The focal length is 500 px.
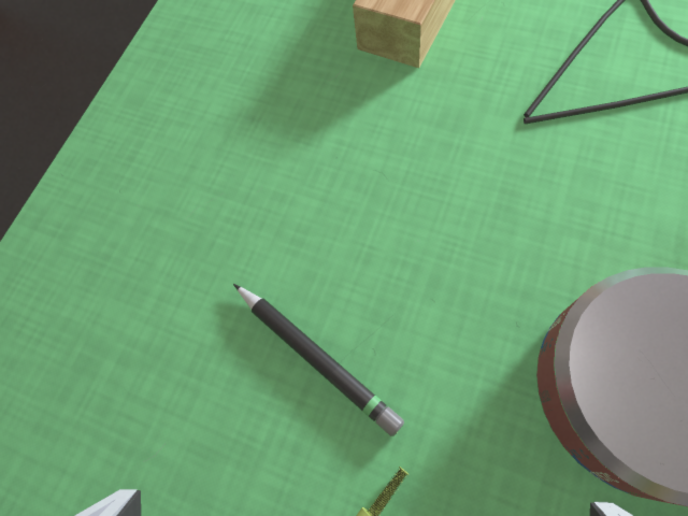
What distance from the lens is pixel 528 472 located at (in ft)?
0.667

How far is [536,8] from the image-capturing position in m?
0.288

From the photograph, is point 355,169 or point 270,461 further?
point 355,169

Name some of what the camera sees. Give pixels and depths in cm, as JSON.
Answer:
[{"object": "bolt", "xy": [385, 495], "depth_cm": 20.0}, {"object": "pen", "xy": [324, 363], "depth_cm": 21.9}, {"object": "can", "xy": [624, 382], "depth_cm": 17.9}]

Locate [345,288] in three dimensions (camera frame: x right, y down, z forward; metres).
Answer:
(0.001, 0.015, 0.239)

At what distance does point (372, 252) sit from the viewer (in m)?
0.245

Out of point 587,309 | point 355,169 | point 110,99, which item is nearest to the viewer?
point 587,309

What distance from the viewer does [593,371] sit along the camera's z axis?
0.595 ft

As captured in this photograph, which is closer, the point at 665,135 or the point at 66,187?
the point at 665,135

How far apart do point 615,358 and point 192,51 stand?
0.277m

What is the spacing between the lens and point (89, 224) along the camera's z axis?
0.268 metres

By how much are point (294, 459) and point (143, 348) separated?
8.9 centimetres

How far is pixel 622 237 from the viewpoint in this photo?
0.234 m

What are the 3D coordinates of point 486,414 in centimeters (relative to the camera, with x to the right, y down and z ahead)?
(6.0, 6.6, 21.3)

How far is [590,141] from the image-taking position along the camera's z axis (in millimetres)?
254

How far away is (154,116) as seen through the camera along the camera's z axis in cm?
28.9

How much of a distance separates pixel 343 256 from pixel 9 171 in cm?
117.0

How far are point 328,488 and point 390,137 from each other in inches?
6.82
